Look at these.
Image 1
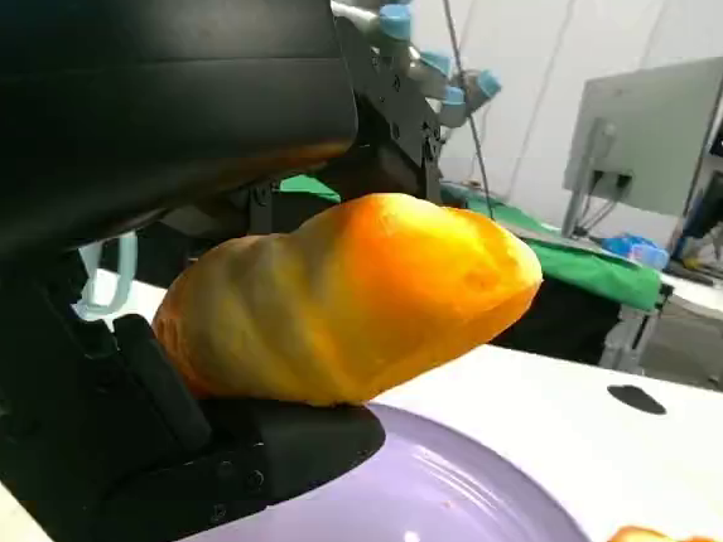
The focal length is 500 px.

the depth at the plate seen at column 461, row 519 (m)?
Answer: 0.25 metres
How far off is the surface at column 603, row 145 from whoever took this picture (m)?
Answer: 1.34 metres
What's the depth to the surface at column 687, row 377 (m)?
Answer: 2.31 metres
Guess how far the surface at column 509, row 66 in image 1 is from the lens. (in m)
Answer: 1.92 metres
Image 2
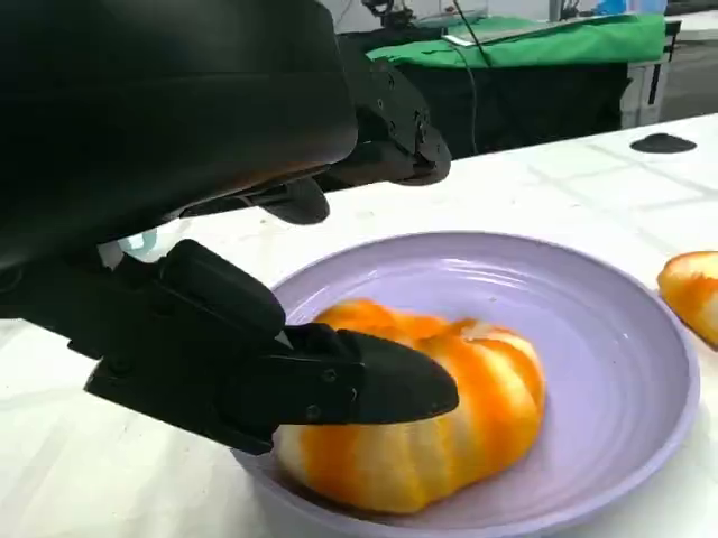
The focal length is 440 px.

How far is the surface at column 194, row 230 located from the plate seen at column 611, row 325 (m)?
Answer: 0.37 metres
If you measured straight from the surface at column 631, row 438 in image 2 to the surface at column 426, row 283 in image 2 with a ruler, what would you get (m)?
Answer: 0.14 metres
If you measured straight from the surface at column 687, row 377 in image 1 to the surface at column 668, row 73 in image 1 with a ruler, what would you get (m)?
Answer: 1.72 metres
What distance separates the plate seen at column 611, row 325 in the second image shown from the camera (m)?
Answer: 0.20 metres
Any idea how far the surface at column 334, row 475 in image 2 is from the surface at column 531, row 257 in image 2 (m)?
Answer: 0.17 metres
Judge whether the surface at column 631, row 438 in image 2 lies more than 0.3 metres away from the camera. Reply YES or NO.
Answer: NO
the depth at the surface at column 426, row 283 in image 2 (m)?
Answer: 0.27 metres
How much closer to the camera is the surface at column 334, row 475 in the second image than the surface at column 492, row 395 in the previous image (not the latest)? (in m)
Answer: 0.30 metres
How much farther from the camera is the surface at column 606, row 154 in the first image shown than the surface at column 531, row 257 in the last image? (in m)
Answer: 1.09 metres
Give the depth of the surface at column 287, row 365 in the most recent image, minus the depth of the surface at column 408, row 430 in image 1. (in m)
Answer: -0.20 metres
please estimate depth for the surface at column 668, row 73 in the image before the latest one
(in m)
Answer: 1.15 metres
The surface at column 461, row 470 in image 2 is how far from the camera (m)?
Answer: 0.14 metres
